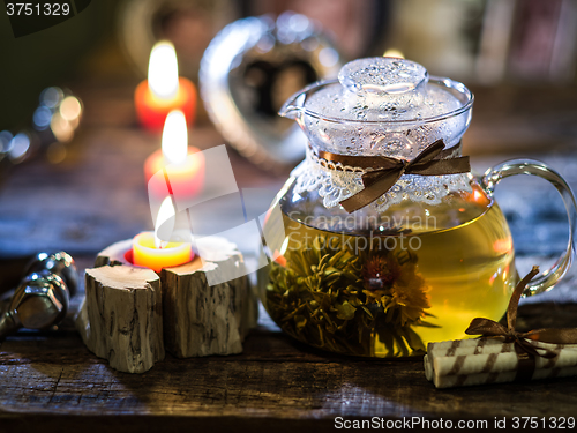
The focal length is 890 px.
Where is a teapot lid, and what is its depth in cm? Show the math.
Pixel: (382, 94)
Endpoints: (307, 98), (461, 101)
Apparent size = √((461 − 307)² + (101 − 98)²) = 154 px
Actual size ≈ 8.7 cm
Depth = focal length × actual size ÷ apparent size = 890 × 8.7 ÷ 154 = 50.3 cm
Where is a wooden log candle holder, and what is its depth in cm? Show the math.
Pixel: (164, 308)
Endpoints: (76, 318), (256, 304)
Apparent size = √((256 − 76)² + (318 − 304)²) = 181 px
Actual size ≈ 10.4 cm
Depth = focal length × actual size ÷ apparent size = 890 × 10.4 ÷ 181 = 51.1 cm
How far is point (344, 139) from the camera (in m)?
0.492
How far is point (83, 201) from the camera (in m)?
0.766
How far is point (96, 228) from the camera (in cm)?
70.9
